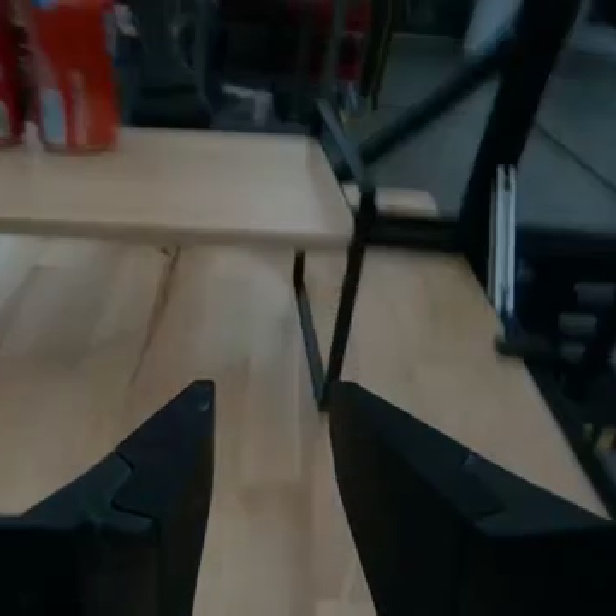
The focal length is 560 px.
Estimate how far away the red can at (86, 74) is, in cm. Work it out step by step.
True size ≈ 5.5 cm
Edge pixels: (37, 77), (114, 73)
Size in the image = √((114 − 37)² + (77 − 73)²) = 77 px
Distance from the camera = focal length × true size ÷ size in the image = 560 × 5.5 ÷ 77 = 40.0 cm
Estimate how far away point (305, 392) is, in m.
0.440
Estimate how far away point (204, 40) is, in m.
2.530
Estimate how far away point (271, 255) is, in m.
0.621
